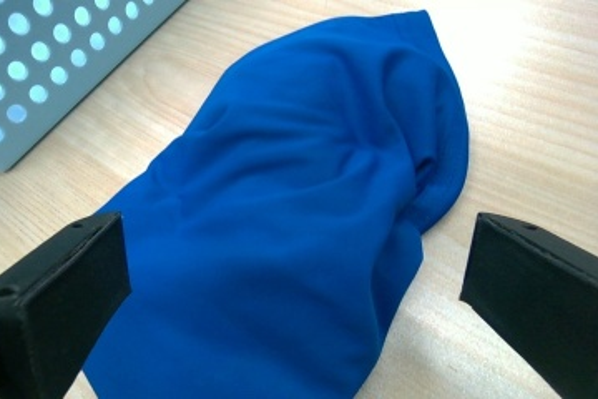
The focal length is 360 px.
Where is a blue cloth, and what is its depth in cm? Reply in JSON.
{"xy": [283, 203], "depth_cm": 12.7}
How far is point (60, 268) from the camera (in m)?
0.064
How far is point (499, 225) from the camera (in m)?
0.079
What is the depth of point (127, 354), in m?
0.123
